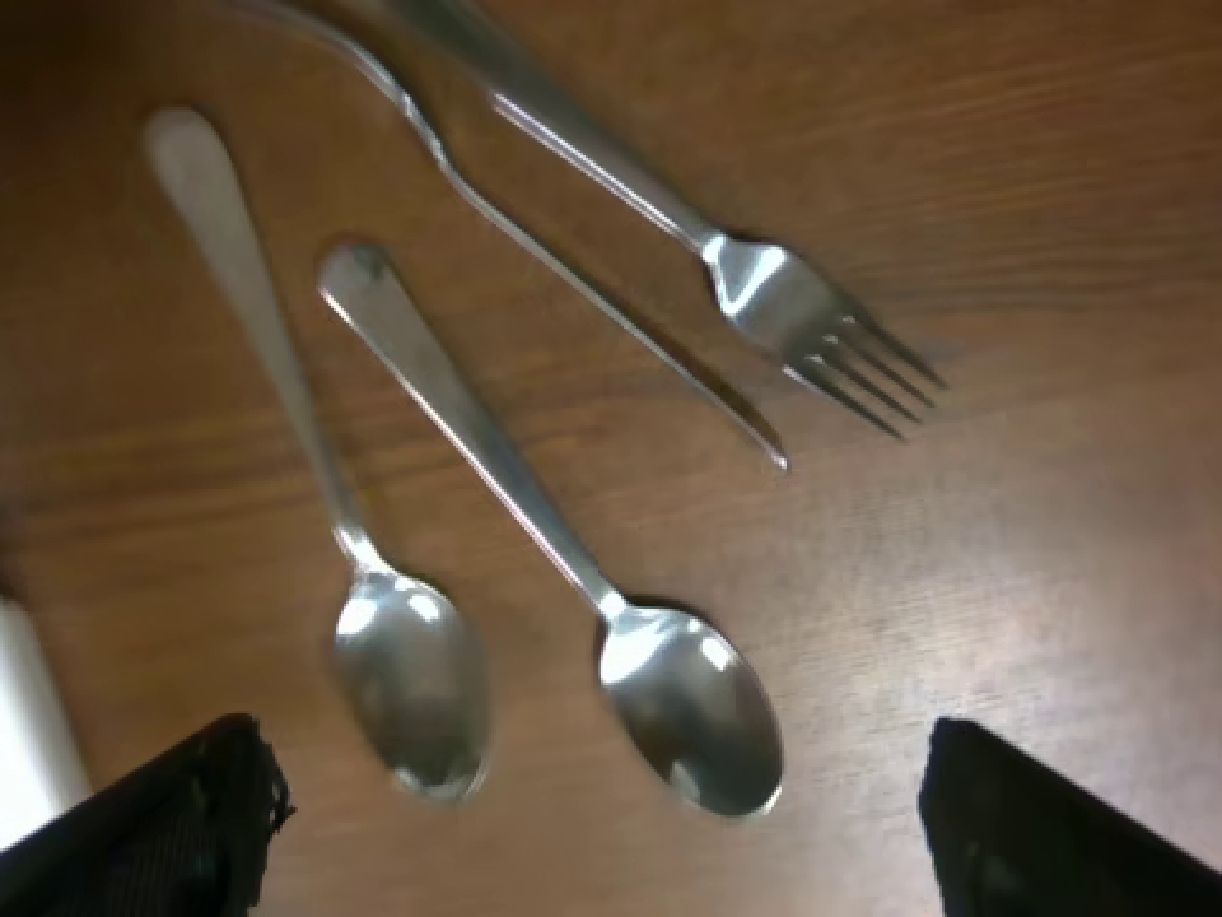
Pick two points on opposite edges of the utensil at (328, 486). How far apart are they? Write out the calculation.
Real span ≈ 21.0 cm
Edges: (159, 113), (467, 792)
Span in pixels = sqrt((467 - 159)^2 + (792 - 113)^2) = 746 px
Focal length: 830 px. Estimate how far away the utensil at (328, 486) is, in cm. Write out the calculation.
Distance from the camera = focal length * real span / span in pixels = 830 * 21.0 / 746 = 23.4 cm
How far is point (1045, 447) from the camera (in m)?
0.24
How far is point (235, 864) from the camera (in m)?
0.09
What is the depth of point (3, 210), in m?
0.21
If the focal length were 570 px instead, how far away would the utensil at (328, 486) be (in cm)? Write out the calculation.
Distance from the camera = focal length * real span / span in pixels = 570 * 21.0 / 746 = 16.0 cm
